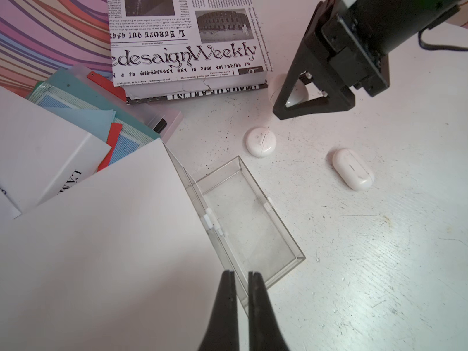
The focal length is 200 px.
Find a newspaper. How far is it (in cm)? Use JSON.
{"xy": [174, 39], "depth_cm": 33.1}
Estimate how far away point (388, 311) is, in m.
0.239
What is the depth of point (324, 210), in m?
0.289
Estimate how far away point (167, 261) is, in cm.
13.6
